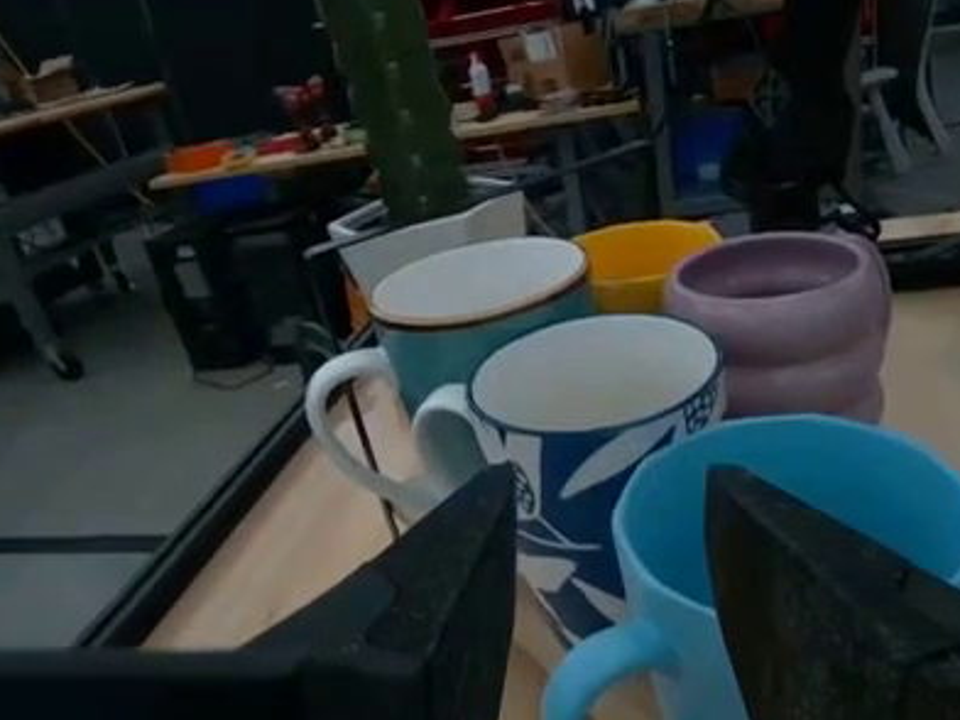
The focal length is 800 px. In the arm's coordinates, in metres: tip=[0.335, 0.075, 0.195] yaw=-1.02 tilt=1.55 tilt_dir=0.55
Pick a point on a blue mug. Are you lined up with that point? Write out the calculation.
Blue mug: at (895, 500)
Going straight down, the gripper lands: below the picture
Gap right in the picture ≈ 0.069 m
Gap up in the picture ≈ 0.082 m
Picture right, in the arm's axes = (cos(yaw), sin(yaw)) = (cos(-1.02), sin(-1.02)) = (0.523, -0.852)
Picture up, in the arm's axes = (-sin(yaw), cos(yaw)) = (0.852, 0.523)
Move = gap right × picture right + gap up × picture up = 0.069 × (0.523, -0.852) + 0.082 × (0.852, 0.523) = (0.106, -0.016) m
Target = tip + move = (0.335, 0.075) + (0.106, -0.016) = (0.441, 0.059) m
Length of the move = √(0.106² + (-0.016)²) = 0.107 m
Lined up (within 0.02 m)? 0.107 ≥ 0.02, so no
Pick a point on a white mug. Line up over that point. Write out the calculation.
White mug: at (473, 312)
Going straight down, the gripper lands: below the picture
Gap right in the picture ≈ -0.044 m
Gap up in the picture ≈ 0.187 m
Picture right, in the arm's axes = (cos(yaw), sin(yaw)) = (cos(-1.02), sin(-1.02)) = (0.523, -0.852)
Picture up, in the arm's axes = (-sin(yaw), cos(yaw)) = (0.852, 0.523)
Move = gap right × picture right + gap up × picture up = -0.044 × (0.523, -0.852) + 0.187 × (0.852, 0.523) = (0.136, 0.135) m
Target = tip + move = (0.335, 0.075) + (0.136, 0.135) = (0.471, 0.210) m
Length of the move = √(0.136² + 0.135²) = 0.192 m
Lined up before the move (within 0.02 m)? 0.192 ≥ 0.02, so no
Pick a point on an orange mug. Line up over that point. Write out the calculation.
Orange mug: at (647, 253)
Going straight down, the gripper lands: below the picture
Gap right in the picture ≈ 0.030 m
Gap up in the picture ≈ 0.282 m
Picture right, in the arm's axes = (cos(yaw), sin(yaw)) = (cos(-1.02), sin(-1.02)) = (0.523, -0.852)
Picture up, in the arm's axes = (-sin(yaw), cos(yaw)) = (0.852, 0.523)
Move = gap right × picture right + gap up × picture up = 0.030 × (0.523, -0.852) + 0.282 × (0.852, 0.523) = (0.256, 0.122) m
Target = tip + move = (0.335, 0.075) + (0.256, 0.122) = (0.591, 0.197) m
Length of the move = √(0.256² + 0.122²) = 0.284 m
Lined up before the move (within 0.02 m)? 0.284 ≥ 0.02, so no
